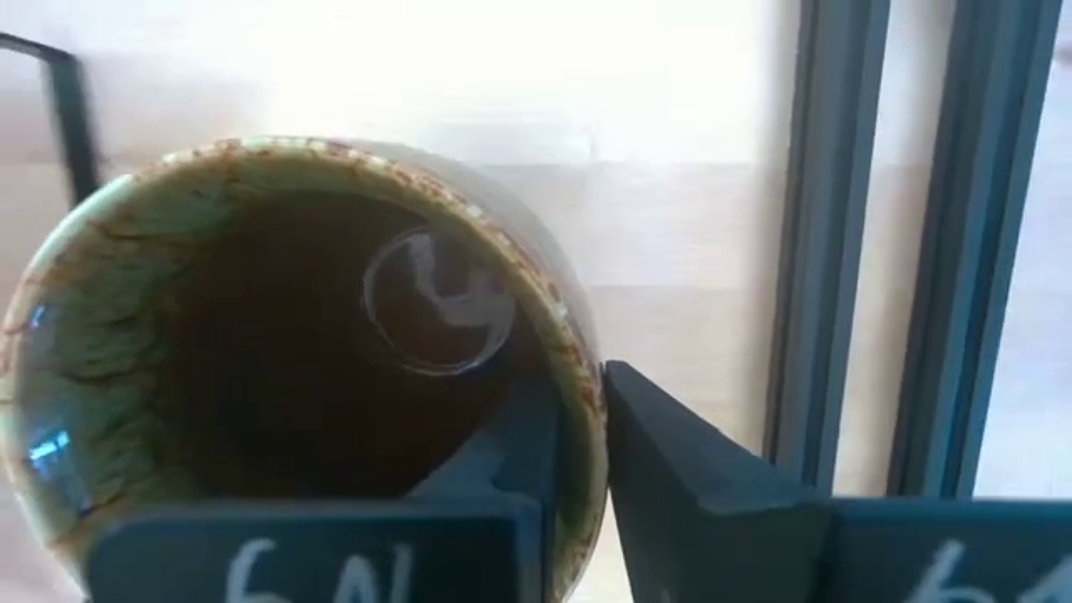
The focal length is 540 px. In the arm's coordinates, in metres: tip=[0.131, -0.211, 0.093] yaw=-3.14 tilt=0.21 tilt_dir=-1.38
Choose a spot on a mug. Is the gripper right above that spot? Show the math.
Mug: at (288, 302)
Spot straight below the gripper: (591, 394)
Gap right in the picture: about -0.079 m
Gap up in the picture: about 0.013 m
Picture right, in the arm's axes = (cos(yaw), sin(yaw)) = (cos(-3.14), sin(-3.14)) = (-1.000, -0.002)
Picture up, in the arm's axes = (-sin(yaw), cos(yaw)) = (0.002, -1.000)
Move = gap right * picture right + gap up * picture up = -0.079 * (-1.000, -0.002) + 0.013 * (0.002, -1.000) = (0.079, -0.013) m
New position = tip + move = (0.131, -0.211) + (0.079, -0.013) = (0.210, -0.224) m
Distance to move = sqrt(0.079^2 + (-0.013)^2) = 0.080 m
Lined up (within 0.02 m)? 0.080 >= 0.02, so no
